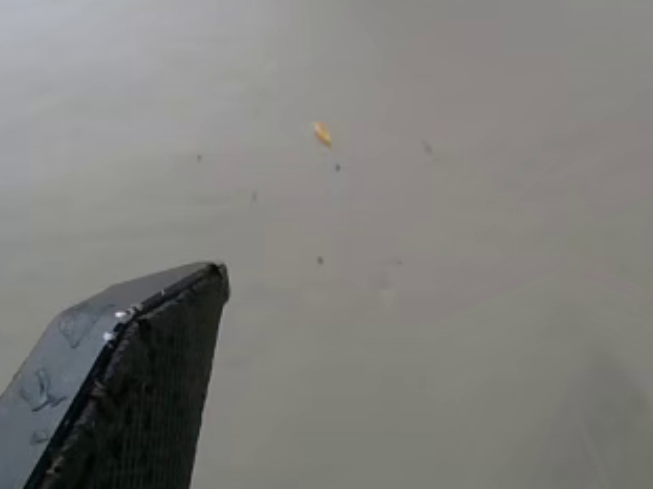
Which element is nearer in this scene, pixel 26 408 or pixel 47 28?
pixel 26 408

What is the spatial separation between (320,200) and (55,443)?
0.097m

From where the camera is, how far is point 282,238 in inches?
5.99

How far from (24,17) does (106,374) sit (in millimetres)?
149

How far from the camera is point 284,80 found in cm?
18.2

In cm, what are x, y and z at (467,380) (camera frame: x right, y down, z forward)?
(2.2, 2.2, 13.1)

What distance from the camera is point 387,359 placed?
133 millimetres

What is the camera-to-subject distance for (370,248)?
0.492ft

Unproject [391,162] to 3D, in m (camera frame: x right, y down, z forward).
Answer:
(0.013, -0.016, 0.165)

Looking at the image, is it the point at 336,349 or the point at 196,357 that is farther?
the point at 336,349

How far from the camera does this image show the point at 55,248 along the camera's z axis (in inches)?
5.96

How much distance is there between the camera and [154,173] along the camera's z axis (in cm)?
16.4

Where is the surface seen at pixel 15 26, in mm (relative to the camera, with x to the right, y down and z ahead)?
(-69, -50, 195)

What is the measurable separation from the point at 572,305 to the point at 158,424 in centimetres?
8.4

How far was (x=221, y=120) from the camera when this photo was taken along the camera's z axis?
6.85 inches

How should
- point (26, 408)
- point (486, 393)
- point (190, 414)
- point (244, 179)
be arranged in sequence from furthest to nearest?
point (244, 179) > point (486, 393) > point (190, 414) > point (26, 408)

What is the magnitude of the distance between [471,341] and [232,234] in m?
0.048

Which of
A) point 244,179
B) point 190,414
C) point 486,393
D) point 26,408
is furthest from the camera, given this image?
point 244,179

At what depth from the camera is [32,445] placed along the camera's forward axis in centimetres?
6.6

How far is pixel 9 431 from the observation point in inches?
2.68

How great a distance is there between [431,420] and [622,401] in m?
0.031

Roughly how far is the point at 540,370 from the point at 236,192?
6.6 centimetres

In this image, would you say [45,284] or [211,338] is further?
[45,284]
